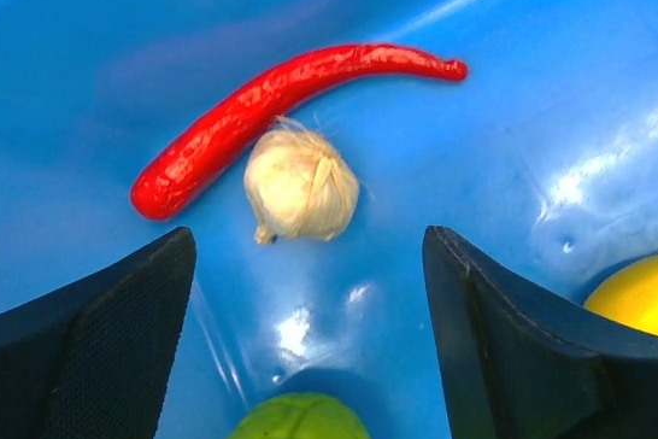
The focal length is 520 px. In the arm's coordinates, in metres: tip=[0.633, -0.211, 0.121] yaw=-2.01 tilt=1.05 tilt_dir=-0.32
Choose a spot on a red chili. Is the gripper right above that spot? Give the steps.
Red chili: at (206, 148)
Spot straight below the gripper: (354, 245)
Offset right in the picture ≈ -0.061 m
Offset up in the picture ≈ 0.041 m
Picture right, in the arm's axes = (cos(yaw), sin(yaw)) = (cos(-2.01), sin(-2.01)) = (-0.425, -0.905)
Picture up, in the arm's axes = (-sin(yaw), cos(yaw)) = (0.905, -0.425)
Move = offset right × picture right + offset up × picture up = -0.061 × (-0.425, -0.905) + 0.041 × (0.905, -0.425) = (0.063, 0.038) m
New position = tip + move = (0.633, -0.211) + (0.063, 0.038) = (0.696, -0.173) m
Distance to move = √(0.063² + 0.038²) = 0.074 m
Lined up (within 0.02 m)? 0.074 ≥ 0.02, so no
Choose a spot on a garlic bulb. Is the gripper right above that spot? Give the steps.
Garlic bulb: at (301, 189)
Spot straight below the gripper: (354, 245)
Offset right in the picture ≈ -0.013 m
Offset up in the picture ≈ 0.019 m
Picture right, in the arm's axes = (cos(yaw), sin(yaw)) = (cos(-2.01), sin(-2.01)) = (-0.425, -0.905)
Picture up, in the arm's axes = (-sin(yaw), cos(yaw)) = (0.905, -0.425)
Move = offset right × picture right + offset up × picture up = -0.013 × (-0.425, -0.905) + 0.019 × (0.905, -0.425) = (0.023, 0.004) m
New position = tip + move = (0.633, -0.211) + (0.023, 0.004) = (0.656, -0.207) m
Distance to move = √(0.023² + 0.004²) = 0.023 m
Lined up (within 0.02 m)? 0.023 ≥ 0.02, so no
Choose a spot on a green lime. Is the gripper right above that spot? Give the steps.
Green lime: at (298, 425)
Spot straight below the gripper: (354, 245)
Offset right in the picture ≈ -0.015 m
Offset up in the picture ≈ -0.065 m
Picture right, in the arm's axes = (cos(yaw), sin(yaw)) = (cos(-2.01), sin(-2.01)) = (-0.425, -0.905)
Picture up, in the arm's axes = (-sin(yaw), cos(yaw)) = (0.905, -0.425)
Move = offset right × picture right + offset up × picture up = -0.015 × (-0.425, -0.905) + (-0.065) × (0.905, -0.425) = (-0.052, 0.041) m
New position = tip + move = (0.633, -0.211) + (-0.052, 0.041) = (0.581, -0.170) m
Distance to move = √((-0.052)² + 0.041²) = 0.066 m
Lined up (within 0.02 m)? 0.066 ≥ 0.02, so no
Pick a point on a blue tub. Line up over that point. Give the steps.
Blue tub: at (632, 3)
Spot straight below the gripper: (354, 245)
Offset right in the picture ≈ 0.124 m
Offset up in the picture ≈ 0.103 m
Picture right, in the arm's axes = (cos(yaw), sin(yaw)) = (cos(-2.01), sin(-2.01)) = (-0.425, -0.905)
Picture up, in the arm's axes = (-sin(yaw), cos(yaw)) = (0.905, -0.425)
Move = offset right × picture right + offset up × picture up = 0.124 × (-0.425, -0.905) + 0.103 × (0.905, -0.425) = (0.041, -0.156) m
New position = tip + move = (0.633, -0.211) + (0.041, -0.156) = (0.674, -0.367) m
Distance to move = √(0.041² + (-0.156)²) = 0.161 m
Lined up before moving (within 0.02 m)? 0.161 ≥ 0.02, so no
